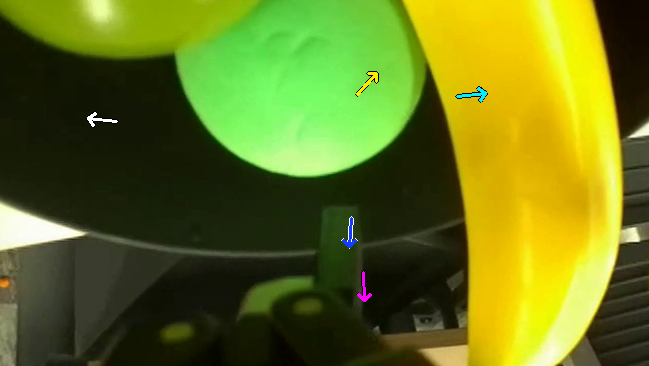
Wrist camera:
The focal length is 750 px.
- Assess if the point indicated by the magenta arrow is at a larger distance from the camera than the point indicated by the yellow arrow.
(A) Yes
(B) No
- (A) Yes
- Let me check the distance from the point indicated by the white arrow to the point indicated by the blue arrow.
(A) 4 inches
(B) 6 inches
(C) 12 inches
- (A) 4 inches
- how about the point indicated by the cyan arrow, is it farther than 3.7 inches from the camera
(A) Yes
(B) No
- (A) Yes
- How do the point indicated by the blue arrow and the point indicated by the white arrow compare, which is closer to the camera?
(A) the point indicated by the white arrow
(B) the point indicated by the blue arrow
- (B) the point indicated by the blue arrow
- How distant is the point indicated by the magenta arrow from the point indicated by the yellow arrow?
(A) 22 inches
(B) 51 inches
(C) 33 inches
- (B) 51 inches
